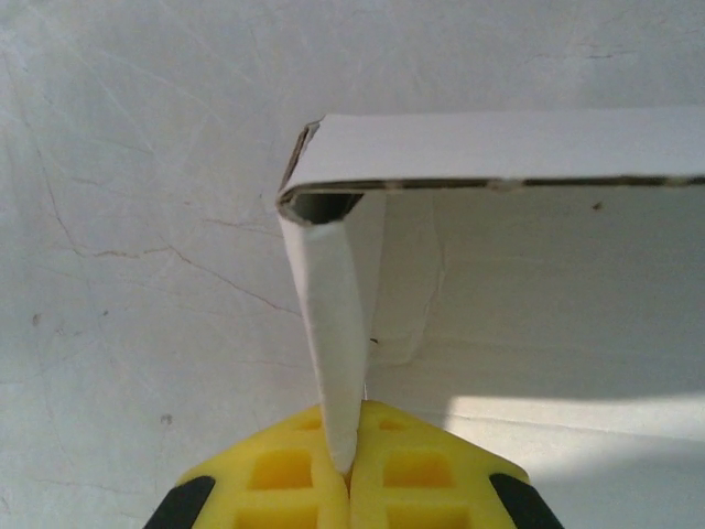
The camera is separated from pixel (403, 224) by 0.153 meters.
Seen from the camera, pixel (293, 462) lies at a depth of 0.071 meters.
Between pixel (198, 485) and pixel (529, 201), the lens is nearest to pixel (198, 485).
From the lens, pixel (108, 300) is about 0.156 meters away.
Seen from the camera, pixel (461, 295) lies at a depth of 0.152 meters.
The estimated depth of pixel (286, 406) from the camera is 0.150 meters.
